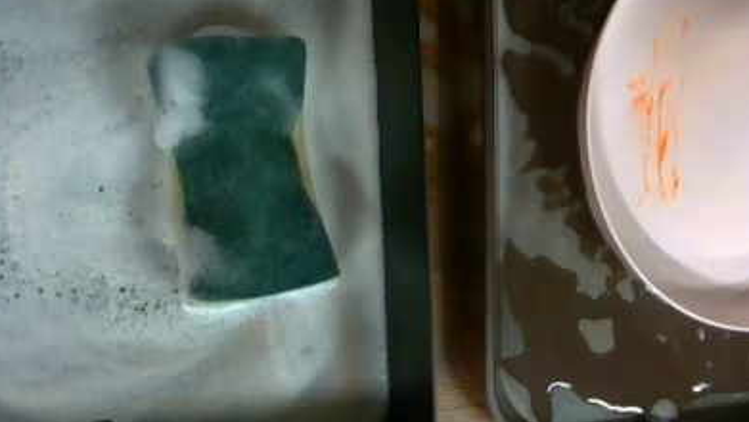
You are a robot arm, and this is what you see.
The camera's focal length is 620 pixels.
- Estimate the sponge's real width, not how big it looks in the image. Report lengths in cm. Answer in a sentence.
- The breadth of the sponge is about 4.6 centimetres.
- Work out how long the sponge is. Report lengths in cm. Answer in a sentence.
- The longest side of the sponge is approximately 8.8 centimetres.
- Estimate the camera's range to the sponge. Report lengths in cm. Answer in a sentence.
- Along the camera's viewing axis, the sponge is 21.3 centimetres out.
